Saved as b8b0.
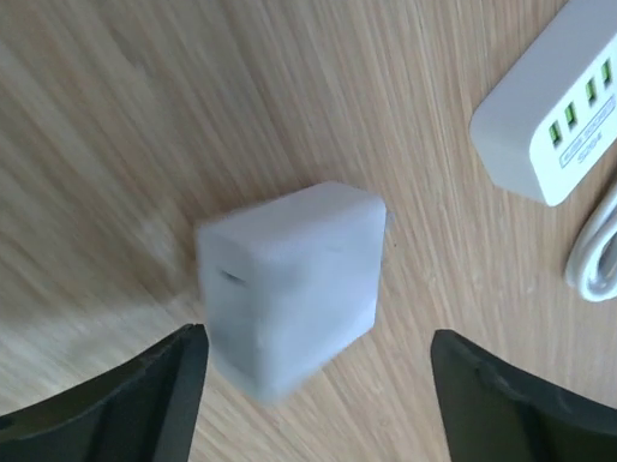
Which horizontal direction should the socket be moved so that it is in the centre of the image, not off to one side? left
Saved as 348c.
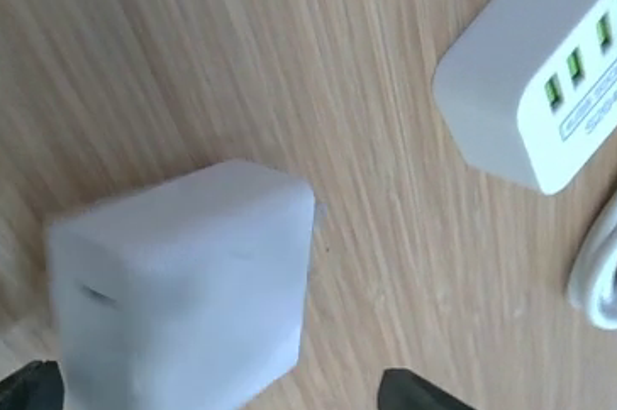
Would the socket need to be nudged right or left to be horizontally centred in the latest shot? left
